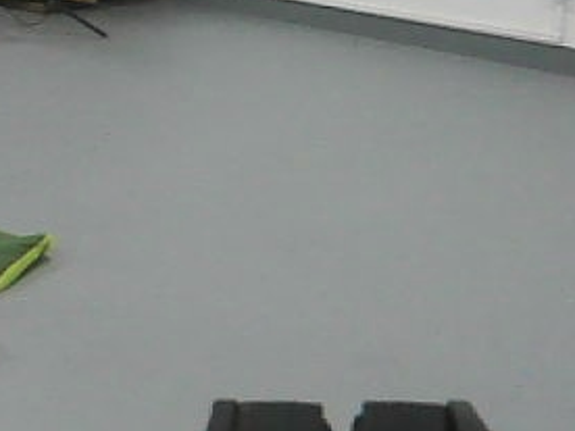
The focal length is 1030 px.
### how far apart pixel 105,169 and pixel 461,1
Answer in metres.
1.52

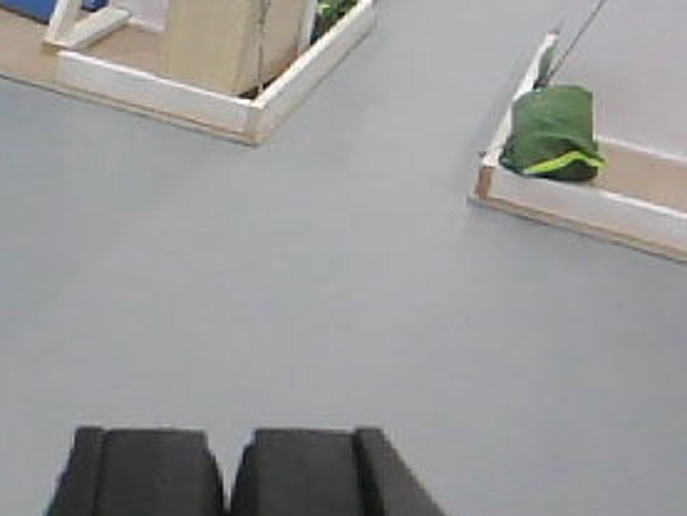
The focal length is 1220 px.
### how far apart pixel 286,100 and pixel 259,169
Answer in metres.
0.33

